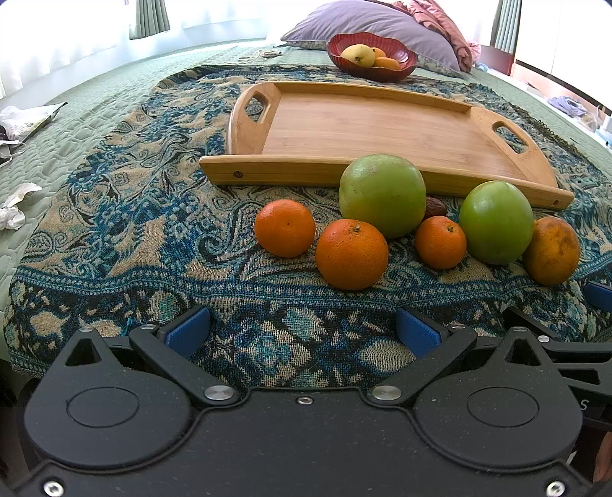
camera proximity the surface at (313, 62) vs the mandarin at (351, 254) - the mandarin at (351, 254)
the surface at (458, 197) distance to camera - 22.2 cm
estimated depth of the surface at (291, 345) - 13.3 cm
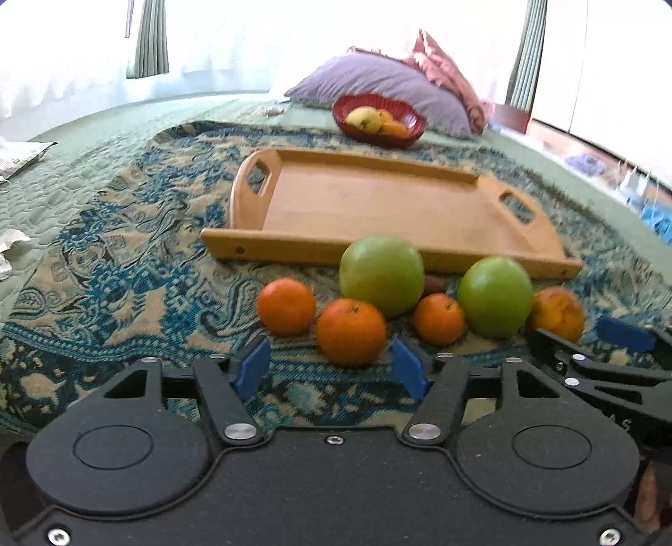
camera proximity the surface at (310, 509) vs the wooden tray at (378, 206) - the surface at (310, 509)
the surface at (377, 208) distance to camera - 33.8 cm
estimated depth of the surface at (283, 135) - 58.7 cm
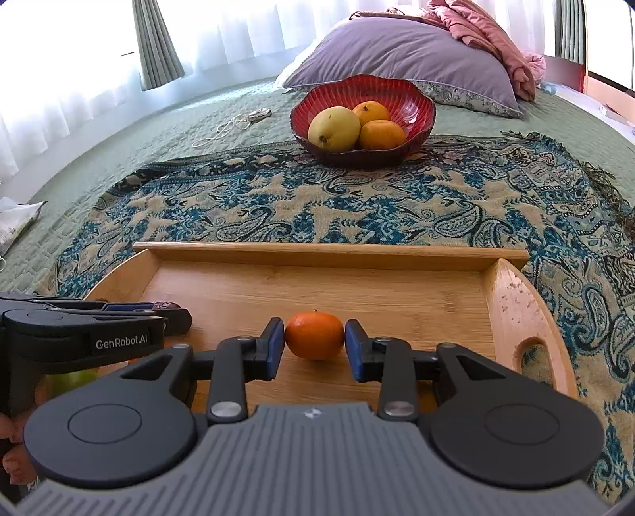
camera proximity the small orange at (314, 335) vs the blue paisley cloth at (357, 206) - the small orange
the red bowl at (413, 99) distance to camera - 40.1 cm
estimated depth of the green fruit at (74, 379) - 12.9 cm
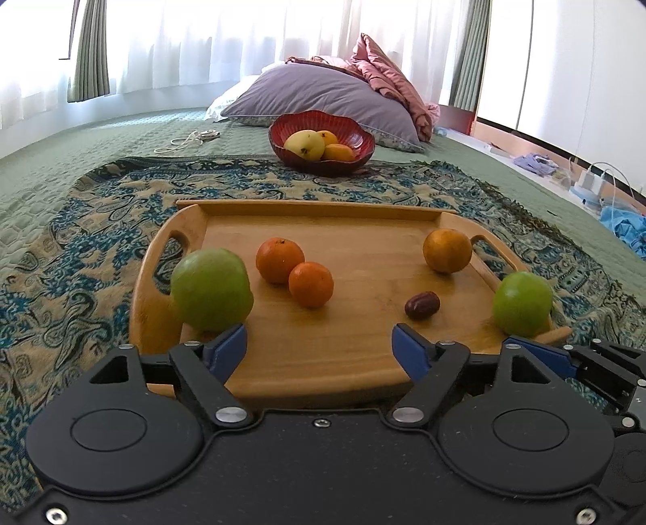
camera proximity the surface at (354, 204) vs the surface at (449, 61) - the surface at (354, 204)
the surface at (376, 381) distance to camera - 16.5 cm
estimated depth of the surface at (305, 81) - 91.8 cm
